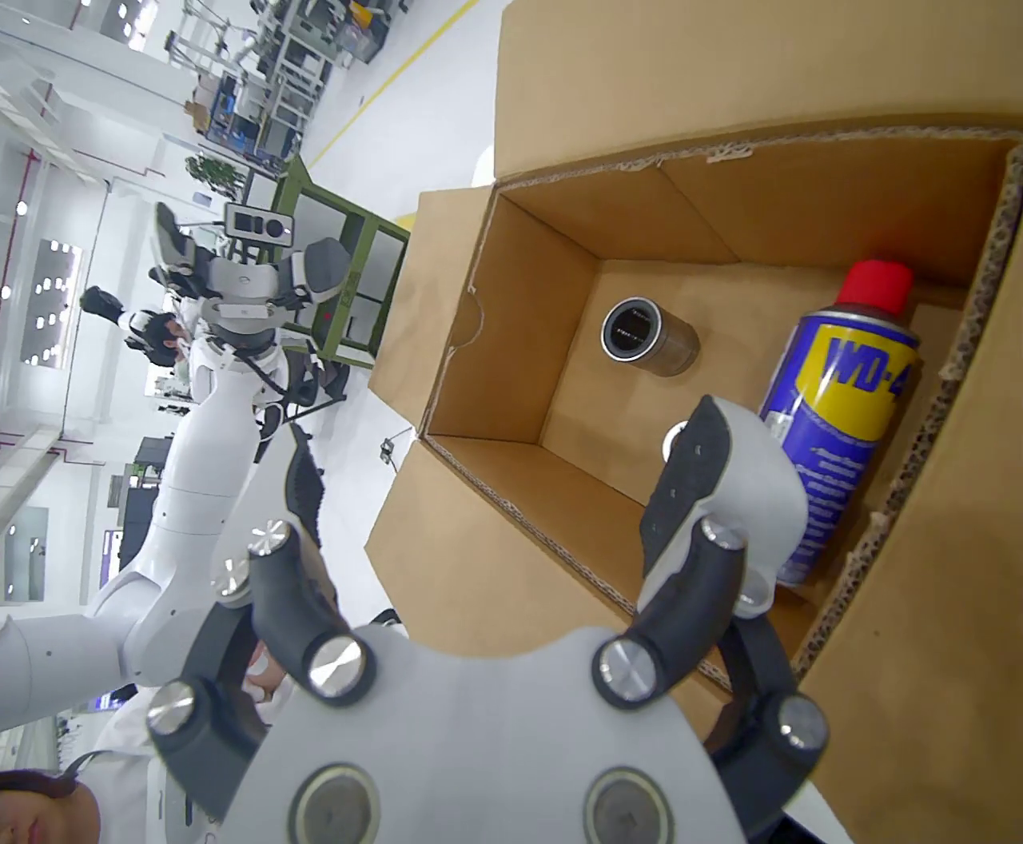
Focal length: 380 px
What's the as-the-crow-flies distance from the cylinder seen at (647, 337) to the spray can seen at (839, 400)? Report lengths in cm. It comes to 12.5 centimeters.
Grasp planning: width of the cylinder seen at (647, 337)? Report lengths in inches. About 1.8 inches across.
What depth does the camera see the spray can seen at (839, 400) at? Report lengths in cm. It's roughly 19.3 centimeters from the lens.
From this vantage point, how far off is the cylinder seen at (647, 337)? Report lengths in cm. Somewhere near 28.3 centimeters.
